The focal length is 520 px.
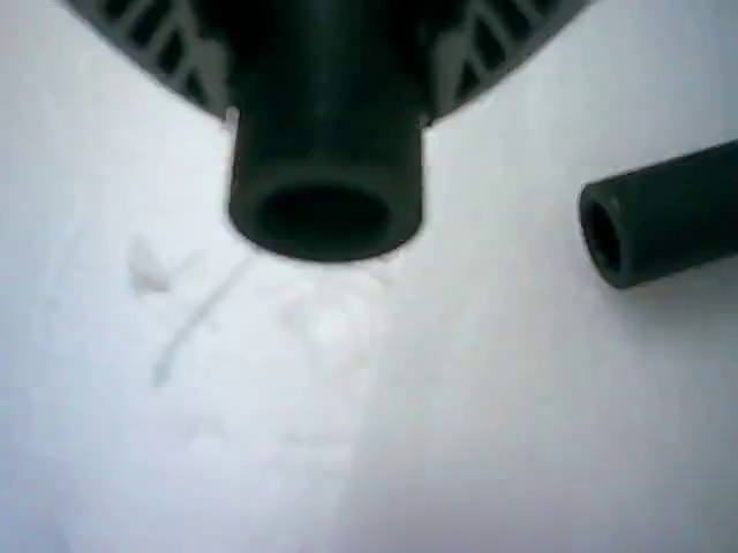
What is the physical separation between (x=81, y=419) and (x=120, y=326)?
0.06 m

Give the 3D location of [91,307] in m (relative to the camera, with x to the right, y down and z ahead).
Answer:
(-0.122, 0.013, 0.220)

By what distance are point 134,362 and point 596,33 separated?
223 millimetres

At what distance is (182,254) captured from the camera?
210 mm

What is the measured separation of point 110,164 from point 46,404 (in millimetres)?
124

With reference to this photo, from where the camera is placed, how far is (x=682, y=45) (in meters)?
0.17

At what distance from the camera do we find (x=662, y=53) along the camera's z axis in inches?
6.84

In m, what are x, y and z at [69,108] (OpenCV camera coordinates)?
(-0.111, -0.060, 0.186)

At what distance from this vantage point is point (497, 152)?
191 millimetres

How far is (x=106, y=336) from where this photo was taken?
8.89 inches

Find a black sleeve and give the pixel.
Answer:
(325, 172)

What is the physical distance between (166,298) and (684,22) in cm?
21.6

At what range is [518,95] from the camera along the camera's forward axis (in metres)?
0.18

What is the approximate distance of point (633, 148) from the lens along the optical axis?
0.19m

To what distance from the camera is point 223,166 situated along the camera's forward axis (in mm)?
195
